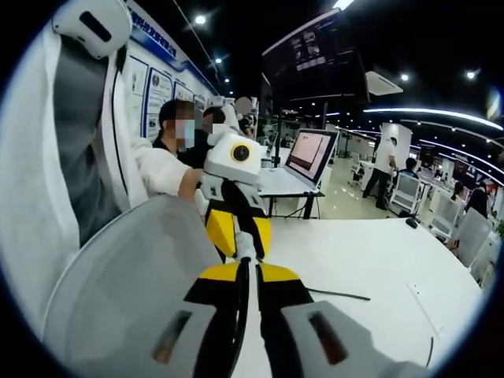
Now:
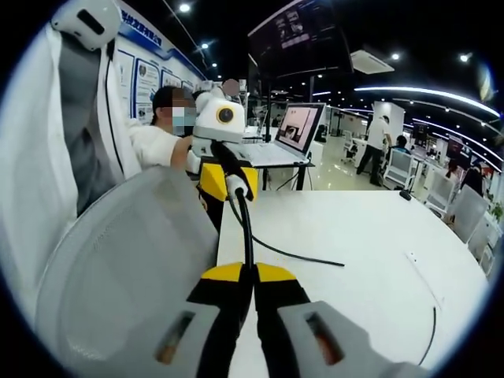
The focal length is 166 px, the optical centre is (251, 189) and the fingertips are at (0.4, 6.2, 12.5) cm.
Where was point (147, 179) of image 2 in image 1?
[153, 209]
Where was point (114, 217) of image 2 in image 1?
[118, 248]
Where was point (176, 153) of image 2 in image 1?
[184, 183]
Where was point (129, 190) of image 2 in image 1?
[134, 220]
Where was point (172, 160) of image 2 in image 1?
[179, 190]
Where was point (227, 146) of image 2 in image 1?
[240, 188]
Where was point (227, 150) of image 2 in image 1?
[240, 193]
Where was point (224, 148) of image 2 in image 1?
[237, 190]
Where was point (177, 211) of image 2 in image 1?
[183, 241]
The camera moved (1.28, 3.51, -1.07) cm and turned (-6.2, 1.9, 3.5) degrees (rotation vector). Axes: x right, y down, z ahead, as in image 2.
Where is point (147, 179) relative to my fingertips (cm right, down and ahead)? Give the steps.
In image 1: (153, 209)
Lens distortion: too large to triangulate
Estimated depth ~ 26.4 cm
Right of the camera ~ -19.3 cm
Down from the camera ~ -1.8 cm
Offset = (right, down, depth) - fingertips = (-19.3, -1.8, 26.4) - (0.4, 6.2, 12.5) = (-19.7, -8.0, 13.9) cm
Would closing now pinch that exact spot? no
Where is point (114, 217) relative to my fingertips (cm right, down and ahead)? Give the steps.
In image 1: (118, 248)
Lens distortion: too large to triangulate
Estimated depth ~ 17.6 cm
Right of the camera ~ -19.8 cm
Down from the camera ~ 4.0 cm
Offset = (right, down, depth) - fingertips = (-19.8, 4.0, 17.6) - (0.4, 6.2, 12.5) = (-20.2, -2.2, 5.1) cm
Would closing now pinch that exact spot? no
